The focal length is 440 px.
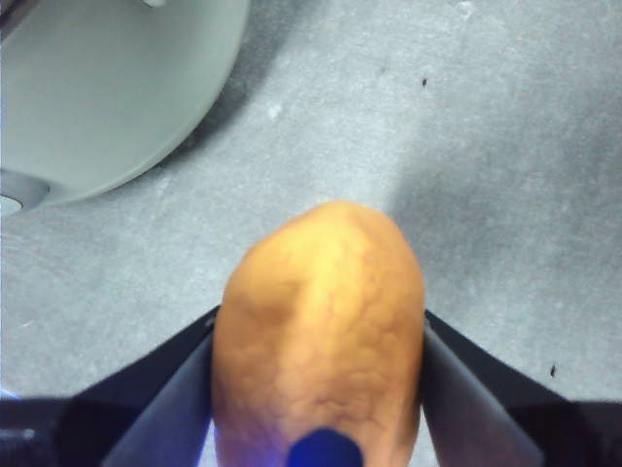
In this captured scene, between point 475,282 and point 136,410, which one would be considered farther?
point 475,282

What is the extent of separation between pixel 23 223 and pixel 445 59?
0.277m

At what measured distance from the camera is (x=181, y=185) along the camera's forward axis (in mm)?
266

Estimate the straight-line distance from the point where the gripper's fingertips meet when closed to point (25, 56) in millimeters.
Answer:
127

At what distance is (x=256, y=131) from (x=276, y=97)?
0.024 metres

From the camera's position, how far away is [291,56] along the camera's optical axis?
26.1cm

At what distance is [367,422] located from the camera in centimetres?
8.5

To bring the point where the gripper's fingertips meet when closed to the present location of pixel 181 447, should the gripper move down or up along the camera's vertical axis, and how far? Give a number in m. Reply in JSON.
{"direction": "down", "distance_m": 0.021}

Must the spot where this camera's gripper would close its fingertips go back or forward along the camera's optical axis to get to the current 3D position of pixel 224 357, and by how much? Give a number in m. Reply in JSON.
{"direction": "back", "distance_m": 0.037}

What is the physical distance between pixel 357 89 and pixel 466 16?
0.234 feet

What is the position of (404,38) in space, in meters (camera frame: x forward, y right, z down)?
(0.250, 0.049, -0.110)

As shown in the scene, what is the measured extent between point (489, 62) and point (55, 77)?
208 millimetres

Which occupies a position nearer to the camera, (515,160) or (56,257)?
(515,160)

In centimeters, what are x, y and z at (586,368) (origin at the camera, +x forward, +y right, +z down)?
(22.2, 13.5, 6.9)

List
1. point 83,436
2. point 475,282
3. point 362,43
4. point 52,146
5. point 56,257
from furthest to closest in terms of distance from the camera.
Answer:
1. point 56,257
2. point 362,43
3. point 475,282
4. point 52,146
5. point 83,436

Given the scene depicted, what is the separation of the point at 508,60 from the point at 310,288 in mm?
210

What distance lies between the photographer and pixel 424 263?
0.239 meters

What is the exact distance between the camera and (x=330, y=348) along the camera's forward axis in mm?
86

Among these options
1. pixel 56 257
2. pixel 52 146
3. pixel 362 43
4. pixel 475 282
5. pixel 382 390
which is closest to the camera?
pixel 382 390

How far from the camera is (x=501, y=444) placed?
3.15 inches

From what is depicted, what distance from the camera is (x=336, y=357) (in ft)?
0.280

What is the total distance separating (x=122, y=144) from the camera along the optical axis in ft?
0.682

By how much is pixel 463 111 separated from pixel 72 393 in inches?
11.12

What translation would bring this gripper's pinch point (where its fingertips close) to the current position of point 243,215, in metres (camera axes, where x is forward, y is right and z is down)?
(0.124, -0.044, -0.036)

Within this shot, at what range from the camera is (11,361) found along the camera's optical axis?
276mm

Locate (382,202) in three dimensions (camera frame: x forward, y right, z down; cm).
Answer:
(24.5, 3.6, -1.6)

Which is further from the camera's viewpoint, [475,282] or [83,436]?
[475,282]
